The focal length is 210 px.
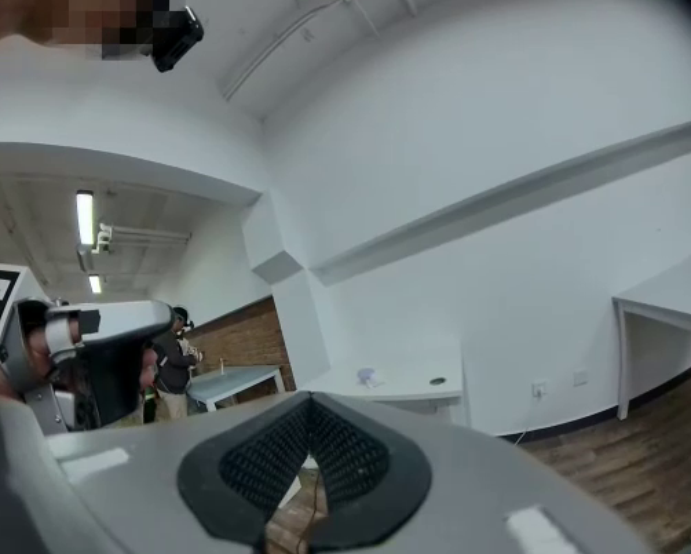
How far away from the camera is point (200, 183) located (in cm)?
110.3

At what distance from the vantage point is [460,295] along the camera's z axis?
3.691ft

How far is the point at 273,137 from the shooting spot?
5.333 feet

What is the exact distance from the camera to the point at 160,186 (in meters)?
0.955

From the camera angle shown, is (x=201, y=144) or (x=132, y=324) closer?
(x=132, y=324)

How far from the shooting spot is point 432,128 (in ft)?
3.356

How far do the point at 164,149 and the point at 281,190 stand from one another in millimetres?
888

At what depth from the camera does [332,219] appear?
1.339 m

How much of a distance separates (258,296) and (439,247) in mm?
1529

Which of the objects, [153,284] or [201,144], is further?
[153,284]

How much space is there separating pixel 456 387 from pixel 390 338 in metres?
0.703

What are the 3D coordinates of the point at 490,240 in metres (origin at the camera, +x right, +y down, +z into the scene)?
(0.800, -0.204, 1.045)

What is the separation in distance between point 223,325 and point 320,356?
170.9 centimetres

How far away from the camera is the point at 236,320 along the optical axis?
7.241 feet

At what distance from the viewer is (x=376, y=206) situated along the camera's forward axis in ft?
3.930

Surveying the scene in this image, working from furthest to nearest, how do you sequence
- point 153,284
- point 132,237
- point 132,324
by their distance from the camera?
1. point 153,284
2. point 132,237
3. point 132,324

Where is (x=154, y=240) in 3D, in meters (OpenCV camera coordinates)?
(-2.797, -0.591, 2.318)

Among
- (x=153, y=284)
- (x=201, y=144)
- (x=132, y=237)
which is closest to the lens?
(x=201, y=144)

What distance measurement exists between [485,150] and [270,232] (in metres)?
1.383

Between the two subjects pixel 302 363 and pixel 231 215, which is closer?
pixel 302 363

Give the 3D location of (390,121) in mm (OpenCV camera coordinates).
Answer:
(299, -956, 1137)

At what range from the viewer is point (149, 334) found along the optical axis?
118 millimetres

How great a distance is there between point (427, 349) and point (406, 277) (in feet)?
1.490
